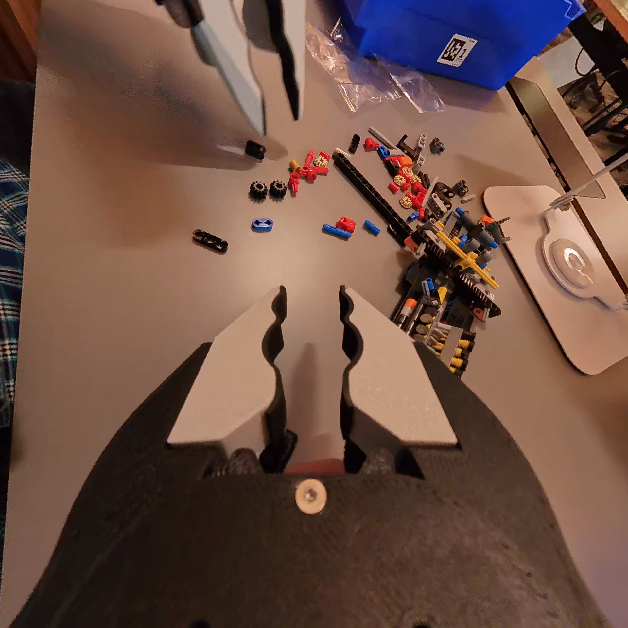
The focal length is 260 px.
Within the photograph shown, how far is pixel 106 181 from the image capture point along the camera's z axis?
17.0 centimetres

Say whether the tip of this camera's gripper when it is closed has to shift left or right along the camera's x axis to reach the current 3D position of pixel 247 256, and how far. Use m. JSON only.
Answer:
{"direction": "left", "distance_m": 0.047}

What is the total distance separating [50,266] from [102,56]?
17.8 centimetres

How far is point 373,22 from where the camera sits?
28.5 cm

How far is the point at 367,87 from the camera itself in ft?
0.927

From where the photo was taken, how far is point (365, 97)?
28.3 cm

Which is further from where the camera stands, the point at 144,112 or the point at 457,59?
the point at 457,59

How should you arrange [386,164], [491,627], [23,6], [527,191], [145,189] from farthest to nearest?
[23,6], [527,191], [386,164], [145,189], [491,627]

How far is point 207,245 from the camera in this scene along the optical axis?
0.176 m

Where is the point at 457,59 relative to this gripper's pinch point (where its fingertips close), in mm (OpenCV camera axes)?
(188, -321, 195)

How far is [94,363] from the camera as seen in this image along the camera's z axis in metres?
0.137

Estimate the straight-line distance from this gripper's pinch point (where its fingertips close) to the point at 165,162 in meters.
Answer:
0.146

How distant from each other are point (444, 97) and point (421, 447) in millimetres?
461

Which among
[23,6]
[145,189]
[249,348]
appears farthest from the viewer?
[23,6]

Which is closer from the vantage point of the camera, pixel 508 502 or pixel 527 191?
pixel 508 502

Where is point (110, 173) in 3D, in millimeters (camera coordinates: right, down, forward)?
(-133, -92, 172)

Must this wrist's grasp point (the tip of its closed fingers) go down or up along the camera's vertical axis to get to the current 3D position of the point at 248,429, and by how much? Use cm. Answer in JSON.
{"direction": "down", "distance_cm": 4.4}

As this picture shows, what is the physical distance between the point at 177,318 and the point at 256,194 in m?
0.108

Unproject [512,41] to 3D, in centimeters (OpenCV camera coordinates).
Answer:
(25.6, -35.1, 34.0)

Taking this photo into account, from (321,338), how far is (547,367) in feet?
0.738

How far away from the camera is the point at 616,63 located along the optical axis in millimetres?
1178

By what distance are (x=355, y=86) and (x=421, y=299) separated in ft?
0.813

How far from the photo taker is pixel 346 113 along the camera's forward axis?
0.274 m

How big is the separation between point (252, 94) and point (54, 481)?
243 millimetres

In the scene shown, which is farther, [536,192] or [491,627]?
[536,192]

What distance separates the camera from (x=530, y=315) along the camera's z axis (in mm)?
264

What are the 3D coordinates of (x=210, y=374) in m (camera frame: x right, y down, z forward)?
(-0.031, 0.018, 0.080)
